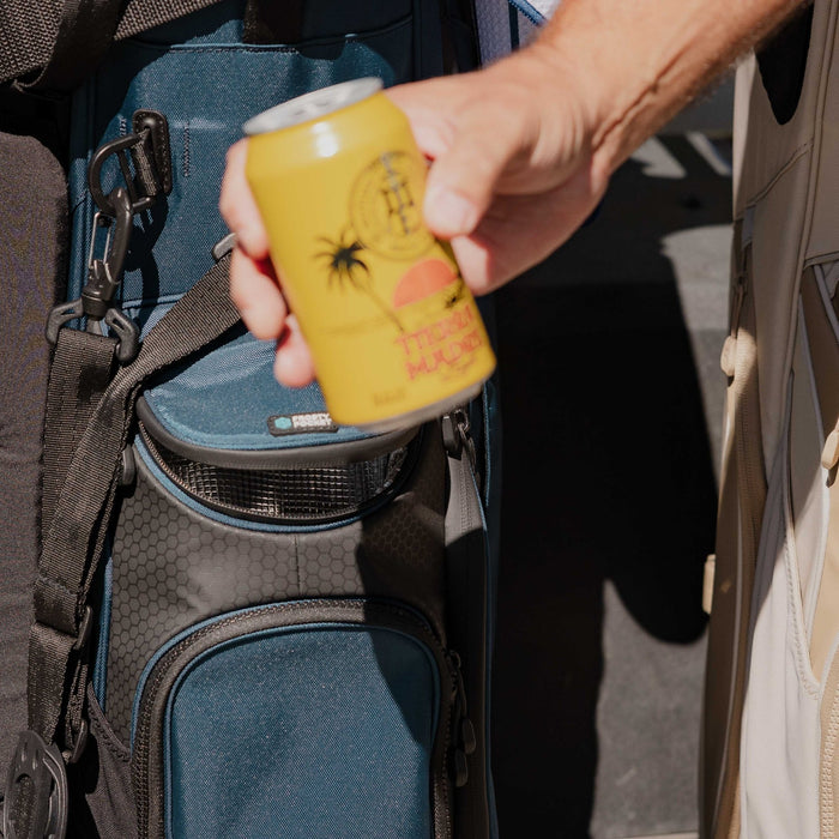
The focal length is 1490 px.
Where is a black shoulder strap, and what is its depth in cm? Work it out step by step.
Position in the image: (97, 499)
Opposite edges: (32, 729), (227, 258)
Size in pixels = sqrt((227 - 32)^2 + (729 - 258)^2) = 510 px
Real size: about 22.7 cm
Distance from the camera = focal length * real size / size in pixels = 1490 * 22.7 / 510 = 66.3 cm
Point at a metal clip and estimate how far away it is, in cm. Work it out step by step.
Position in the image: (110, 255)
Opposite edges: (94, 317), (124, 187)
Size in pixels = sqrt((124 - 94)^2 + (317 - 187)^2) = 133 px
Real size: about 5.8 cm
Distance from the camera = focal length * real size / size in pixels = 1490 * 5.8 / 133 = 65.0 cm
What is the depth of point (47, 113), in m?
0.68
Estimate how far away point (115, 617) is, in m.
0.68
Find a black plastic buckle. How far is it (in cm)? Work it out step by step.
Position in the image: (142, 160)
Opposite edges: (104, 212), (164, 116)
Size in pixels = sqrt((164 - 104)^2 + (212 - 116)^2) = 113 px
Real size: about 4.9 cm
Distance from the camera = focal length * real size / size in pixels = 1490 * 4.9 / 113 = 64.6 cm
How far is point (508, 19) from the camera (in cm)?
72.6
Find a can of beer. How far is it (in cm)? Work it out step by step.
Position in the image: (364, 258)
Opposite edges: (305, 95), (424, 418)
Size in pixels = sqrt((424 - 305)^2 + (418 - 95)^2) = 344 px
Real size: about 12.1 cm
Distance from the camera = focal length * real size / size in pixels = 1490 * 12.1 / 344 = 52.4 cm
